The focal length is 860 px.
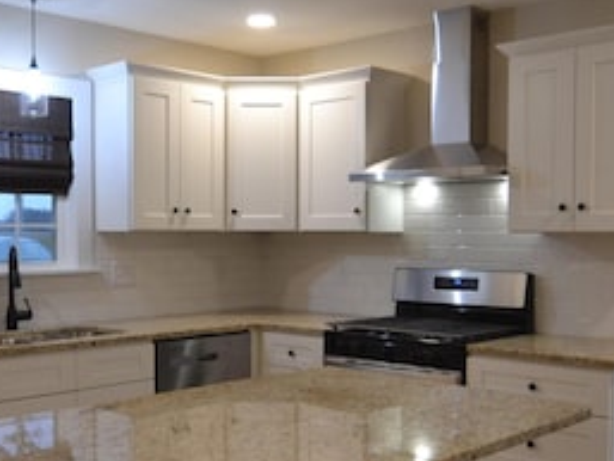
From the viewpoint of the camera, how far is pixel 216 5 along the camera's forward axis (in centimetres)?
416

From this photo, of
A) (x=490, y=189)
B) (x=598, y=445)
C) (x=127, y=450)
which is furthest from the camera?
(x=490, y=189)

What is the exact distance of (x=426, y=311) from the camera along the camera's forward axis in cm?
444

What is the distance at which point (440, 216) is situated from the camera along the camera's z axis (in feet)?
14.6

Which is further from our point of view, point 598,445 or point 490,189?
point 490,189

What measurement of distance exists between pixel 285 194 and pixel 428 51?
3.52 feet

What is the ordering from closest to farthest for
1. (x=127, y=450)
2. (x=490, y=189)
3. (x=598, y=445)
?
(x=127, y=450)
(x=598, y=445)
(x=490, y=189)

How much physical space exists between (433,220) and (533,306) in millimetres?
724

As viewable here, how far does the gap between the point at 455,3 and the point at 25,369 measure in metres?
2.56

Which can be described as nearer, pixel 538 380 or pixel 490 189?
pixel 538 380

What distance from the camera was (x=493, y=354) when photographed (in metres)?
3.50

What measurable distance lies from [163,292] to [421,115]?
1.73 metres

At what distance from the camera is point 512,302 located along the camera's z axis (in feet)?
13.4

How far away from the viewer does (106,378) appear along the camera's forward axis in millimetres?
3774

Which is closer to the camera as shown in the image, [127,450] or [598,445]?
[127,450]

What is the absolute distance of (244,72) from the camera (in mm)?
5276

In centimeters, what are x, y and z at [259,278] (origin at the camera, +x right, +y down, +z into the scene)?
(-30, 30, 532)

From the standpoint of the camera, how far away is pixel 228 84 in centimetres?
471

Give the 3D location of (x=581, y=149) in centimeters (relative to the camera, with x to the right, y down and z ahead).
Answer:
(116, -34, 362)

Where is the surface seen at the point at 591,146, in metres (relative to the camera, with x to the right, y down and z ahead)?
(1.19, -0.35, 3.59)

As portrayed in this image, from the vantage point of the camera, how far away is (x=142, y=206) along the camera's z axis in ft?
14.2

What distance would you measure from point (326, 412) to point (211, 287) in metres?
3.00

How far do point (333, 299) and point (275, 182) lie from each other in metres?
0.78
